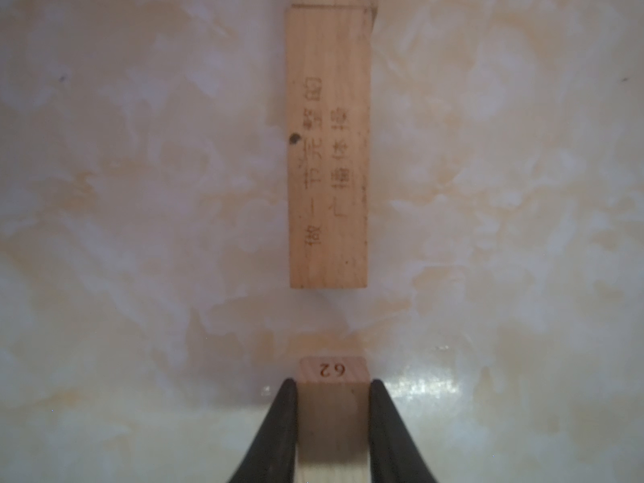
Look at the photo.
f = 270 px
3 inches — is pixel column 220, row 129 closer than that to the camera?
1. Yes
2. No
2
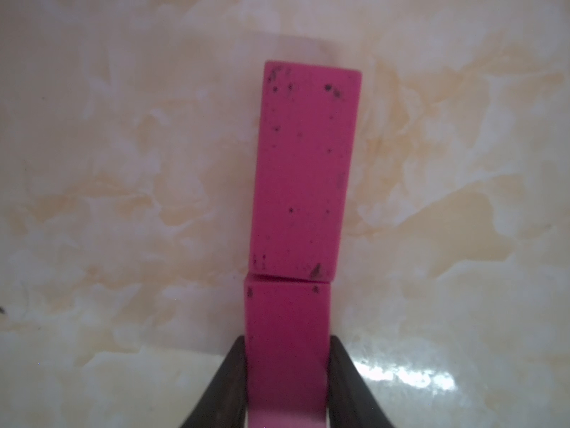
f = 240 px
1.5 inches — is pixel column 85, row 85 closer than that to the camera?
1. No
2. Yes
1
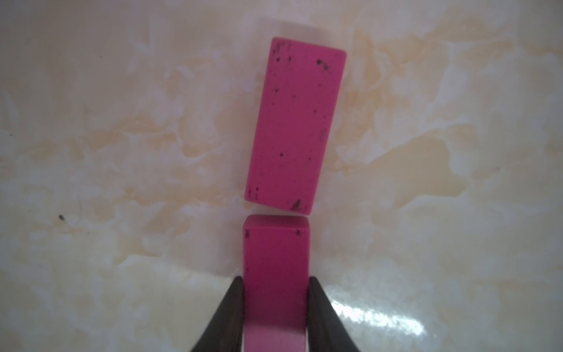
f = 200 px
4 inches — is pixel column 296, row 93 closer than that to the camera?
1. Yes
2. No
1
